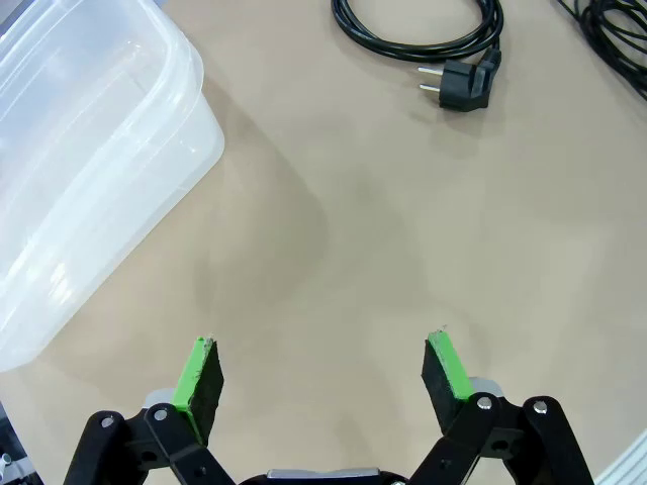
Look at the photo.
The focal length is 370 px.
Is the camera more than 35 cm away from the spot at pixel x=296, y=110? no
Is the camera more than 45 cm away from the spot at pixel x=217, y=286? no
Is the camera more than 50 cm away from the spot at pixel x=596, y=185? no
Is the camera more than 50 cm away from the spot at pixel x=473, y=336? no
Is the camera more than 10 cm away from the spot at pixel x=470, y=329? yes
